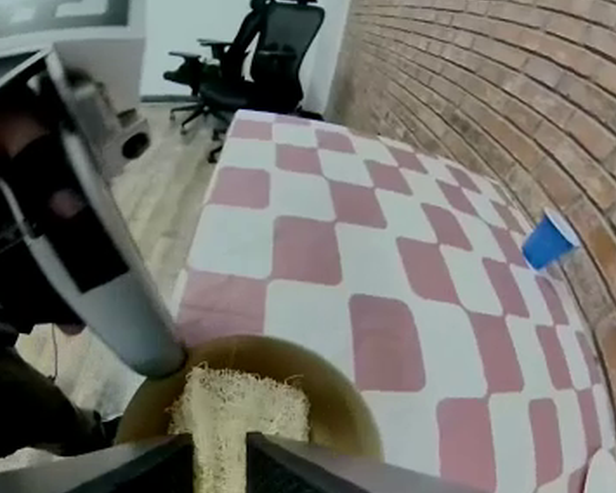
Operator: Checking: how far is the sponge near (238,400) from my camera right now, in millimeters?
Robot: 109 millimeters
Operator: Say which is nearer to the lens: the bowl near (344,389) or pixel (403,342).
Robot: the bowl near (344,389)
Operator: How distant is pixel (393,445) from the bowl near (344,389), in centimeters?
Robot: 7.8 centimeters
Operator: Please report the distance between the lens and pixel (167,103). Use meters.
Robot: 2.536 meters
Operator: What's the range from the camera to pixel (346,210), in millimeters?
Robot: 329 millimeters
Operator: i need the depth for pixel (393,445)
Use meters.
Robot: 0.158 meters
